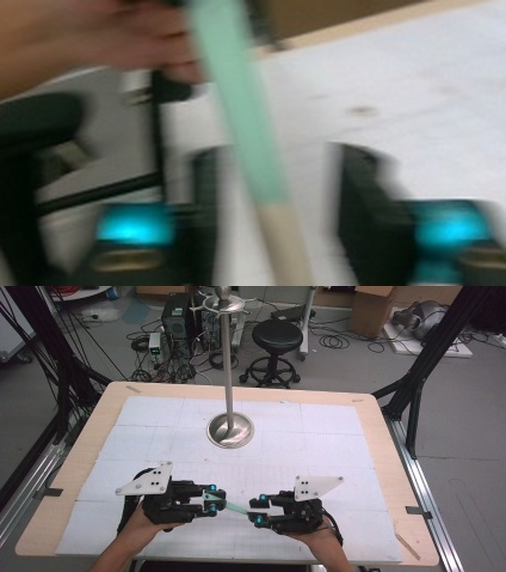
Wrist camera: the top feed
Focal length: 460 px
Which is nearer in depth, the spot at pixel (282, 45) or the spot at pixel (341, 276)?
the spot at pixel (341, 276)
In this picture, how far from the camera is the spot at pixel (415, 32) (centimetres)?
about 52.1 centimetres
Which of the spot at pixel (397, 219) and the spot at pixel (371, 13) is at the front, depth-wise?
the spot at pixel (397, 219)
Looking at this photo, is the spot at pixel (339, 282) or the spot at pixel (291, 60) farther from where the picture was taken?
the spot at pixel (291, 60)
